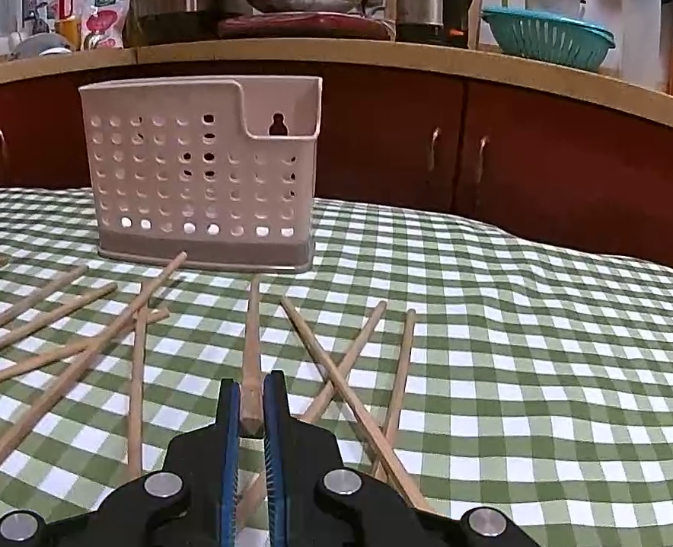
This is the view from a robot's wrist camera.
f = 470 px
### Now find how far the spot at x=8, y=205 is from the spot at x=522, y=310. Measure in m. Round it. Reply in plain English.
Looks like 0.58 meters.

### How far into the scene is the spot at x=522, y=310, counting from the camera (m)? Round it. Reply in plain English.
Approximately 0.34 meters.

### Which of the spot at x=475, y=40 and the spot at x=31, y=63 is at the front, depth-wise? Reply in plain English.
The spot at x=31, y=63 is closest.

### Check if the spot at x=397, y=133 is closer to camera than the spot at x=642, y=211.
no

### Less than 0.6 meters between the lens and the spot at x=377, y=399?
yes

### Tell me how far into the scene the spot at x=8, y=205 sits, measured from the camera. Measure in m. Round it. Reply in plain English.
The depth is 0.48 meters.

